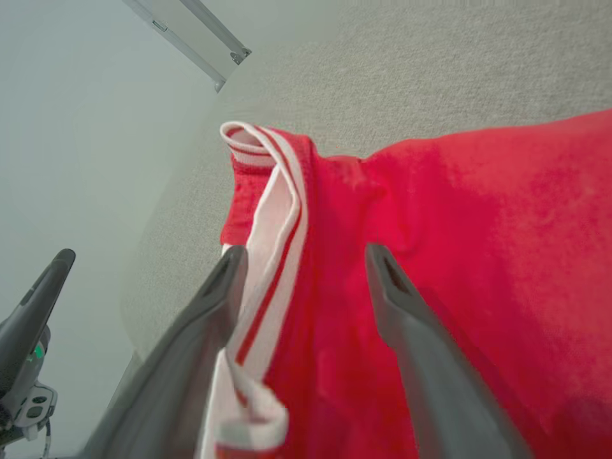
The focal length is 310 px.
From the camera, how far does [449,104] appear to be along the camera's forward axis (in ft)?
0.614

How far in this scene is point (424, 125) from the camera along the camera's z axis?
193 millimetres

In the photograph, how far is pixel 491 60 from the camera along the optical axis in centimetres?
18.1

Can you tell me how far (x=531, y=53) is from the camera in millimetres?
162

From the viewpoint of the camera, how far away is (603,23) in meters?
0.138

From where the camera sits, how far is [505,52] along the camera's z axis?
0.578 ft
